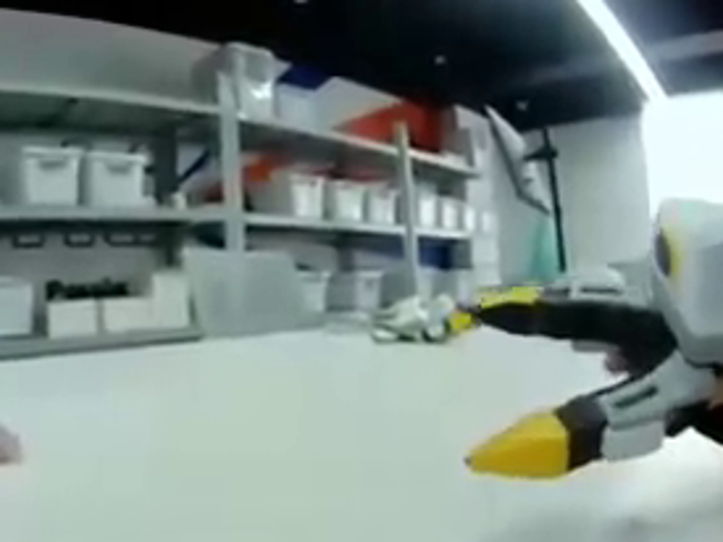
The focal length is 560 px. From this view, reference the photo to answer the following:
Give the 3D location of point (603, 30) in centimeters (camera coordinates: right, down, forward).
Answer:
(180.4, -165.9, 342.1)

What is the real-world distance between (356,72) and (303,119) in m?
1.107

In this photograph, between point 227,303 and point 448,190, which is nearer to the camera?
point 227,303

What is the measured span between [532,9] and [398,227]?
187.0 cm

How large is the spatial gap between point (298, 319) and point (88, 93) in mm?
1446

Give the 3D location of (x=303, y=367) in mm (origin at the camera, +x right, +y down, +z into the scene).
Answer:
(-90, 150, 872)

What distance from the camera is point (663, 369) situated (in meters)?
0.251

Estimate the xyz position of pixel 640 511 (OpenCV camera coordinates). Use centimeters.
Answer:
(16.7, 12.4, 26.7)

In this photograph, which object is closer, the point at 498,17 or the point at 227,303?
the point at 227,303

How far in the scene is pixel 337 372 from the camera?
0.796 m

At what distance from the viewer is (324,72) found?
4.259 m

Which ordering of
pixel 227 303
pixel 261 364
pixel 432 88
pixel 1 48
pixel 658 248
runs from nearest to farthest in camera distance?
pixel 658 248 → pixel 261 364 → pixel 227 303 → pixel 1 48 → pixel 432 88

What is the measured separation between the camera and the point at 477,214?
446.3 cm

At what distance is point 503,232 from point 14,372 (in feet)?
15.228

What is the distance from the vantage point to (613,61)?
14.136ft

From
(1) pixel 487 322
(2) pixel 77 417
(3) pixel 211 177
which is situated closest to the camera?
(1) pixel 487 322

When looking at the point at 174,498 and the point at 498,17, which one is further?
the point at 498,17

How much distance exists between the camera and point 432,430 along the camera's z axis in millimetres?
469

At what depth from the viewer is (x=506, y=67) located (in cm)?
443.1

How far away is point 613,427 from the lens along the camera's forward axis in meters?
0.236

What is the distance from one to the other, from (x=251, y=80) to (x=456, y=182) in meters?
2.342

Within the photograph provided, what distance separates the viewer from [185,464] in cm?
37.1

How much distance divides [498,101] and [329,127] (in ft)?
6.026
